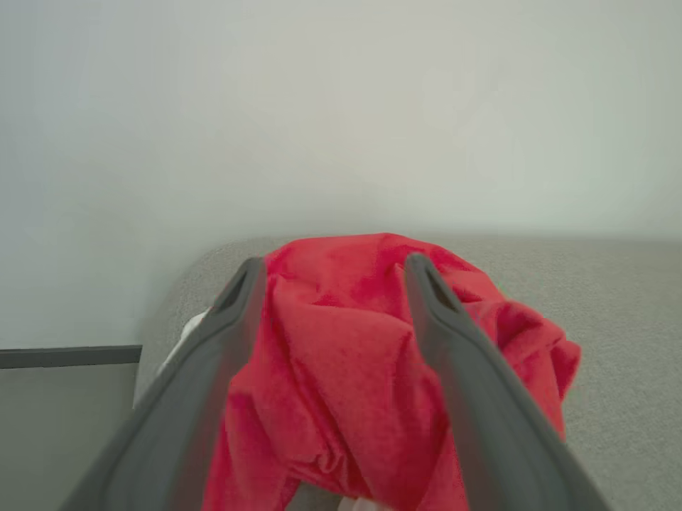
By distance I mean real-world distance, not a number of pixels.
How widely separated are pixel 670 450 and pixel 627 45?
353mm

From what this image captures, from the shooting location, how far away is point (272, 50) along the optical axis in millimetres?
240

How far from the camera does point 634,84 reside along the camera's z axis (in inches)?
14.12

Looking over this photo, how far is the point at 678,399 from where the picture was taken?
286 mm

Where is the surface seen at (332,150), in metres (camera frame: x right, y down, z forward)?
(-0.007, -0.093, 0.311)

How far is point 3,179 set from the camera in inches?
11.27

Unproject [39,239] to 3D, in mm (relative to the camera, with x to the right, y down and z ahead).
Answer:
(-323, -17, 349)

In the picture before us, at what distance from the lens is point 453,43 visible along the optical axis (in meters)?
0.25

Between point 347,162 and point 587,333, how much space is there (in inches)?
10.27

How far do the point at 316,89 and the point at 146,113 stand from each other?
0.436 ft

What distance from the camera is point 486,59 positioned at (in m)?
0.27

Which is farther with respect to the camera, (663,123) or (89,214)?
(663,123)

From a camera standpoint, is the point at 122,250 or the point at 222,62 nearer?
the point at 222,62

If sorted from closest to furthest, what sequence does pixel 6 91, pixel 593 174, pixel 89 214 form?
pixel 6 91
pixel 89 214
pixel 593 174

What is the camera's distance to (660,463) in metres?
0.24

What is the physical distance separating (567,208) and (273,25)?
0.39 m

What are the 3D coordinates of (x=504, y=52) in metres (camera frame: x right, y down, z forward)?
(0.123, -0.153, 0.269)

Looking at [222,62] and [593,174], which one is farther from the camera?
[593,174]

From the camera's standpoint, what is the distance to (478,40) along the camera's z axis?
0.836 feet

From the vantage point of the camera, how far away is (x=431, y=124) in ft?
1.00

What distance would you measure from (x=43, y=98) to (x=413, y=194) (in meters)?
0.33

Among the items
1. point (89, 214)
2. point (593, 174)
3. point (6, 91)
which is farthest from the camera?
point (593, 174)

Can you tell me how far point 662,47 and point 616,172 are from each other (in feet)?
0.43
